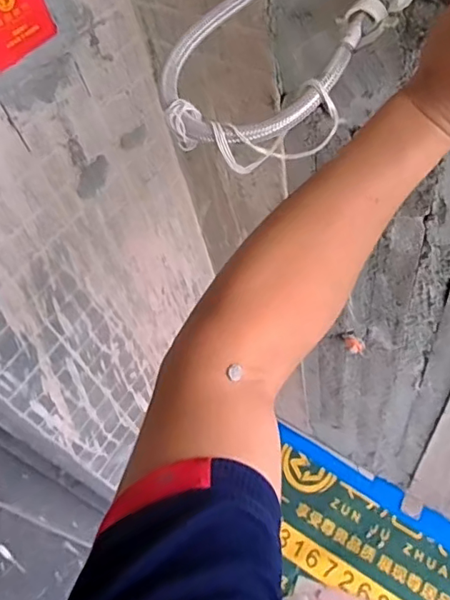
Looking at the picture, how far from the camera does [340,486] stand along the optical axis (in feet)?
4.97

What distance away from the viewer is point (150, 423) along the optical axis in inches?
12.44

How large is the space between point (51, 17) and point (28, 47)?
40 mm

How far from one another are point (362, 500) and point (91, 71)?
52.13 inches

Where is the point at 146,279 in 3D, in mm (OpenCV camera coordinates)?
(-127, -40, 882)

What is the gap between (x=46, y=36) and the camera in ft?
1.71

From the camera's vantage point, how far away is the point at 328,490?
1.51m

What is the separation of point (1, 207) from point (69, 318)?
22.2 cm

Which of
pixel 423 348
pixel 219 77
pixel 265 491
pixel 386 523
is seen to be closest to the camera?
pixel 265 491

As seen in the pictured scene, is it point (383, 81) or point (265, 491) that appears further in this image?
point (383, 81)

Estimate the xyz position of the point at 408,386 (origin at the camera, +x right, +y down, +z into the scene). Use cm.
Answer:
(34.2, 15.5, 96.6)

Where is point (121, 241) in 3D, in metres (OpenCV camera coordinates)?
(-0.151, -0.092, 0.782)

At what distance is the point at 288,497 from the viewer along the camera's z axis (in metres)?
1.52

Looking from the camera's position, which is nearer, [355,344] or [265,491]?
[265,491]

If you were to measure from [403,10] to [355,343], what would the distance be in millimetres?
649

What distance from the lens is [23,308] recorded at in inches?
26.92

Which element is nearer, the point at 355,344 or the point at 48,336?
the point at 48,336

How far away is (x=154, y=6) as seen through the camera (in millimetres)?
567

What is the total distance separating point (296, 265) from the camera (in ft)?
1.11

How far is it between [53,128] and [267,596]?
1.687 ft

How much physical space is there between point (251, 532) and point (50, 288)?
0.53m

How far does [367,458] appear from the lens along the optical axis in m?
1.46

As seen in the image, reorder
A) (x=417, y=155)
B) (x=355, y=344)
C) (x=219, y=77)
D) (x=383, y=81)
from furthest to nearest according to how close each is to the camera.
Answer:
(x=355, y=344) > (x=219, y=77) > (x=383, y=81) > (x=417, y=155)
